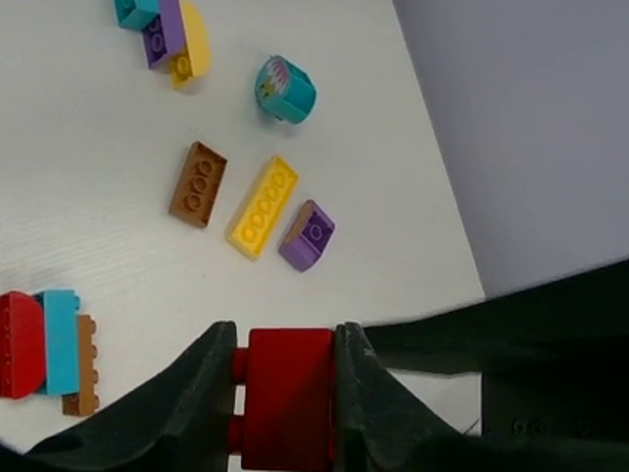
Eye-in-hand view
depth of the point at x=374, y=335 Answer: 16.3 cm
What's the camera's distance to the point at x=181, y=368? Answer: 10.7 cm
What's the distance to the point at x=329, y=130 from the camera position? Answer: 58.8 cm
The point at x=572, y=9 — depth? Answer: 63.0 cm
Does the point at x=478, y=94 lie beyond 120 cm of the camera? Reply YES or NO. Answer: NO
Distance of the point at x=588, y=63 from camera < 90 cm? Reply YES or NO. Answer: YES
